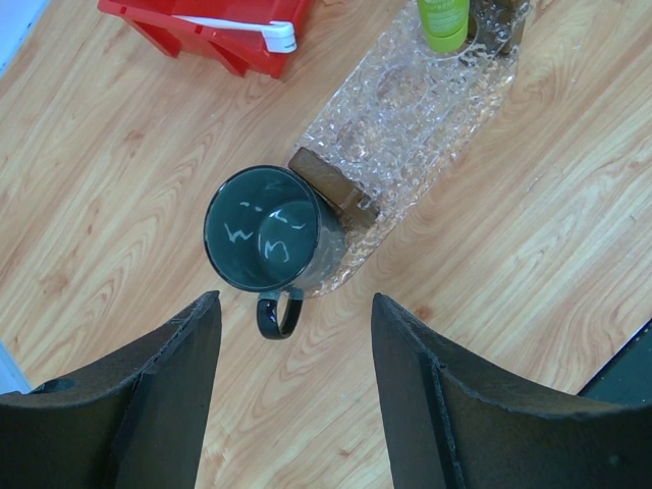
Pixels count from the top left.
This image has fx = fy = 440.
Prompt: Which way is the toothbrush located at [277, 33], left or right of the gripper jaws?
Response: left

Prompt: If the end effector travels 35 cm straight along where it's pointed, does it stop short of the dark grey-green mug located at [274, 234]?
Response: No

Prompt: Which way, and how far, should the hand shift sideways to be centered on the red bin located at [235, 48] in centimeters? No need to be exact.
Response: left 5

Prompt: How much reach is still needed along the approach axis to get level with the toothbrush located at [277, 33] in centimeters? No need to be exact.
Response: 29

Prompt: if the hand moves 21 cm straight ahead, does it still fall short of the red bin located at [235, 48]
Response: Yes

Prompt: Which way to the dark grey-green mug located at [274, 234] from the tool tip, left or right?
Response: left

